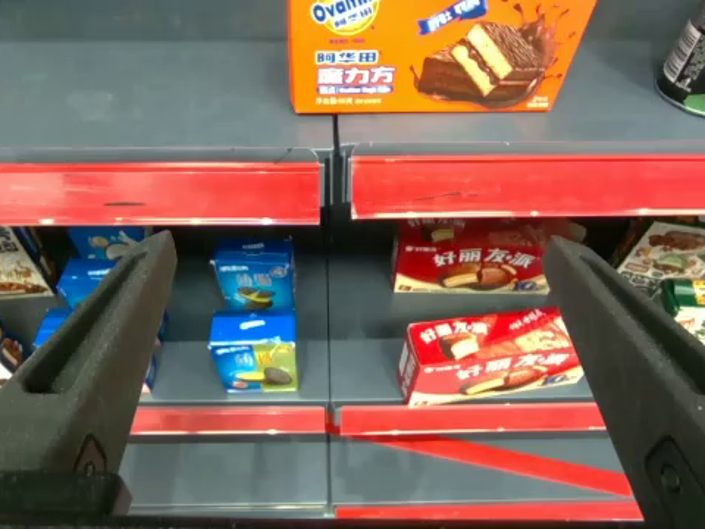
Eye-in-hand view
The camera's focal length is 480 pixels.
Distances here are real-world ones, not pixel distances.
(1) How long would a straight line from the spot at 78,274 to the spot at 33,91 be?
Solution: 0.292 m.
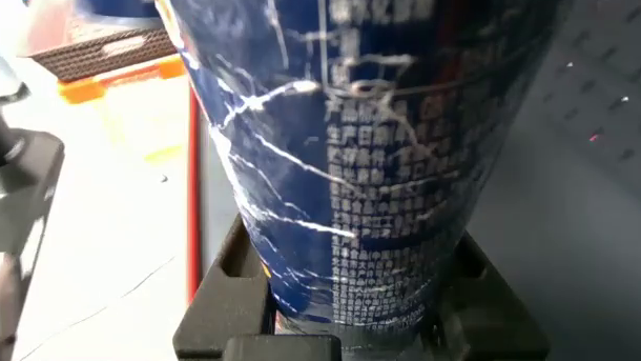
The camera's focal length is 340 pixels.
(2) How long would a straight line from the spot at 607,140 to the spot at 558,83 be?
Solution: 0.059 m.
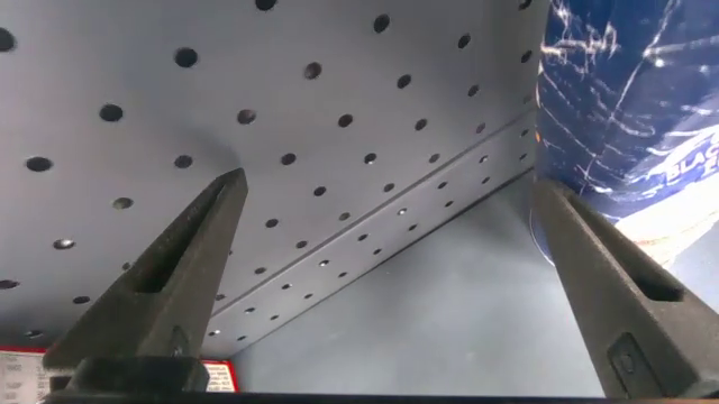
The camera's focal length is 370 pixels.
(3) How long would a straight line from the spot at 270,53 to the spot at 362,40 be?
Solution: 0.028 m.
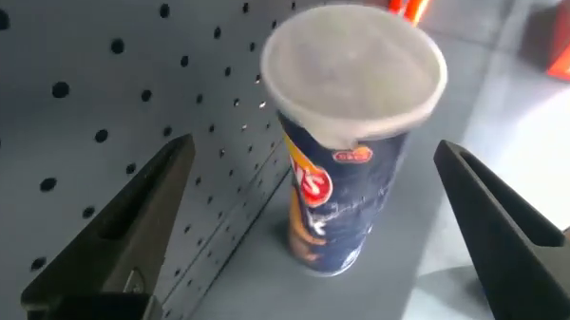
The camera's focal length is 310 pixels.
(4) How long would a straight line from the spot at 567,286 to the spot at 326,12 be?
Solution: 0.118 m.
